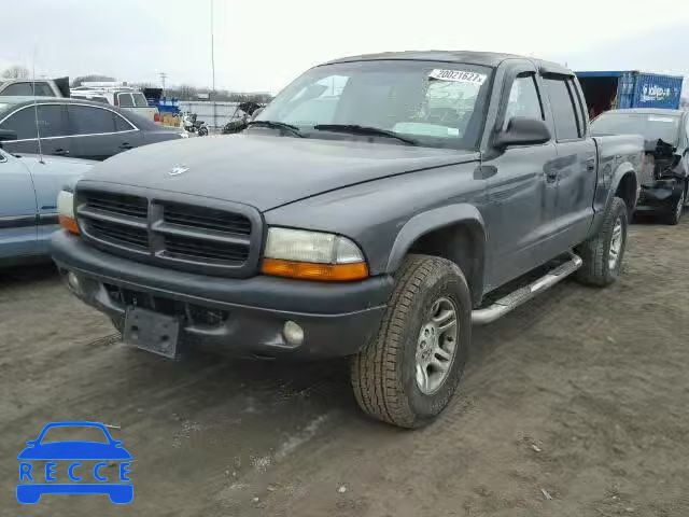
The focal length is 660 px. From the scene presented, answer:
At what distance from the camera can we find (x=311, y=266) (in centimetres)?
270

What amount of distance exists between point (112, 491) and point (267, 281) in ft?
3.56

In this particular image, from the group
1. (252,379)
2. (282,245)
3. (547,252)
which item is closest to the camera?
(282,245)

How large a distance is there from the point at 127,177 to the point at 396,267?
1372mm

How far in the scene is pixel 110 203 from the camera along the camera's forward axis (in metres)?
3.21

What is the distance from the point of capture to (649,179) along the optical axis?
9.71 m

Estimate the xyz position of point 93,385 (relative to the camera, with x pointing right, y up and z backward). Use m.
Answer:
(-1.40, -0.71, -3.69)

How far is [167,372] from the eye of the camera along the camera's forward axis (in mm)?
3881

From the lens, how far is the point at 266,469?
2.91m

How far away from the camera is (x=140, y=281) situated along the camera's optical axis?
2932mm

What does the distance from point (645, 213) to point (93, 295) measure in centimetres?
912

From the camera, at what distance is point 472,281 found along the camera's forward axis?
3.73 meters

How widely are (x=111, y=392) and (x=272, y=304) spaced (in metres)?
1.45

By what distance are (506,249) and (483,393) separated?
34.0 inches

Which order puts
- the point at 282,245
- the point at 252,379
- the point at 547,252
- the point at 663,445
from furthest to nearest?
1. the point at 547,252
2. the point at 252,379
3. the point at 663,445
4. the point at 282,245

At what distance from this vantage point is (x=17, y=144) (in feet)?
24.9

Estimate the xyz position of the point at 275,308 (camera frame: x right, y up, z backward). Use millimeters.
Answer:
(-283, -204, -2686)

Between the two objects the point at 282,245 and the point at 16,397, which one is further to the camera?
the point at 16,397

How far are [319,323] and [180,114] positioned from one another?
26.9 metres

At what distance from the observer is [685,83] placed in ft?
76.4

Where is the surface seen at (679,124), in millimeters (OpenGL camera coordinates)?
(5180, 2070, -10188)

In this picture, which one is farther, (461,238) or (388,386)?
(461,238)

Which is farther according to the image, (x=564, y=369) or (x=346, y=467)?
(x=564, y=369)
